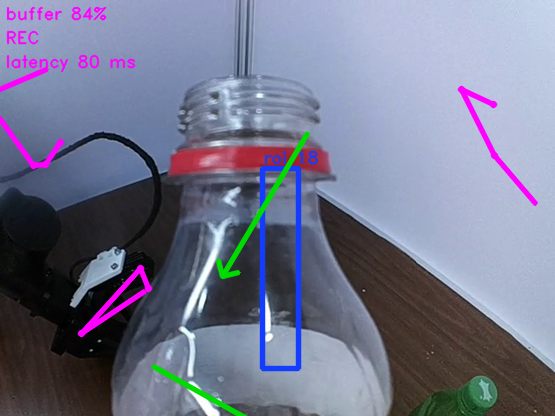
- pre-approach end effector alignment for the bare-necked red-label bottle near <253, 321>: 0.1 centimeters left / 4.5 centimeters up.
